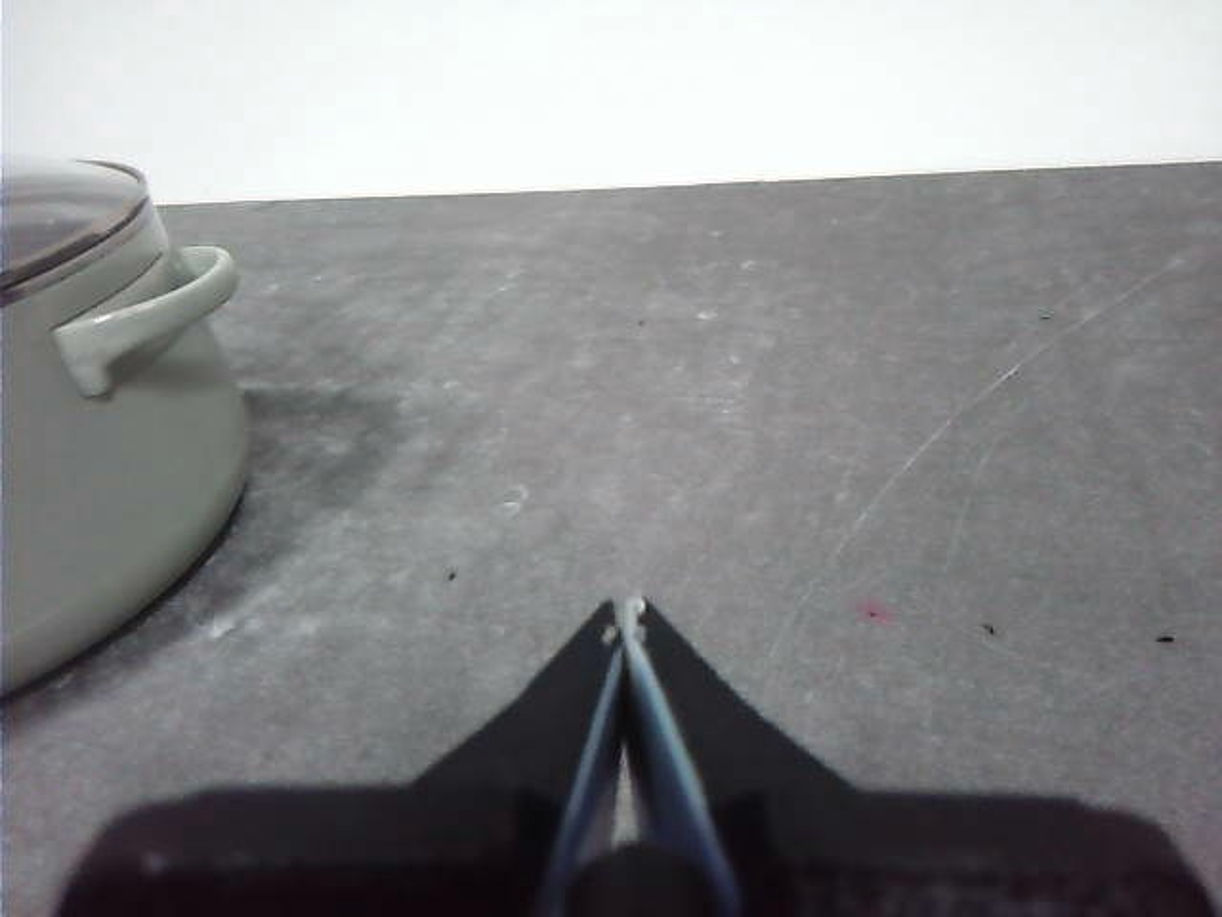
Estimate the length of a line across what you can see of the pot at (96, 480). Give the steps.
Actual span ≈ 18.6 cm
Opposite edges: (124, 165), (124, 625)
Span in the image = 625 - 165 = 460 px
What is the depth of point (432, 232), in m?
0.715
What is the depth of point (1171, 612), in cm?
28.6
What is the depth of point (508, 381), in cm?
47.5
